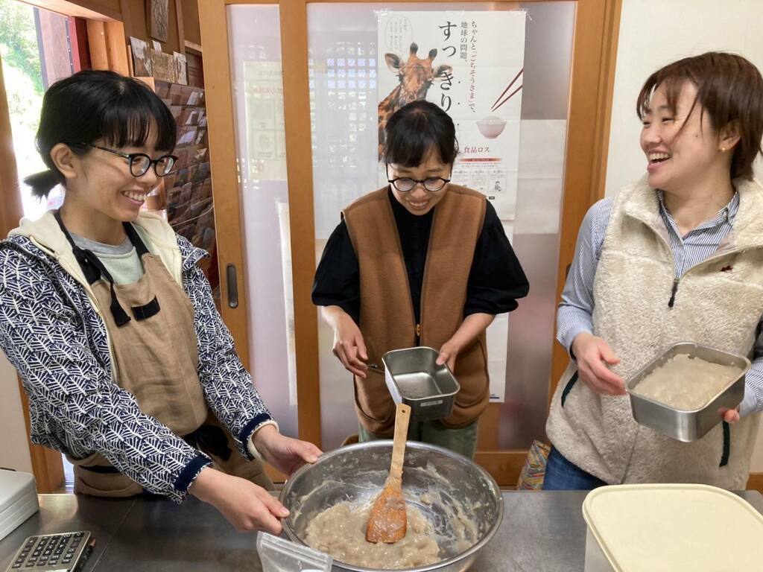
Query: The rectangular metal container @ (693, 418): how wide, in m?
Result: Best guess: 0.196 meters.
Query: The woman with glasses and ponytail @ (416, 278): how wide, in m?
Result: Best guess: 0.476 meters.
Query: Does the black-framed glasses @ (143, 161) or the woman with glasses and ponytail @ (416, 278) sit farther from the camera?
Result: The woman with glasses and ponytail lies farther out.
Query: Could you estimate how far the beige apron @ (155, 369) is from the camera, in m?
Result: That's 1.311 meters.
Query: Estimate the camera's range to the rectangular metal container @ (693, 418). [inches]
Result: Its depth is about 44.4 inches.
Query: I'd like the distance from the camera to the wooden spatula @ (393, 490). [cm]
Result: The camera is 126.6 centimeters from the wooden spatula @ (393, 490).
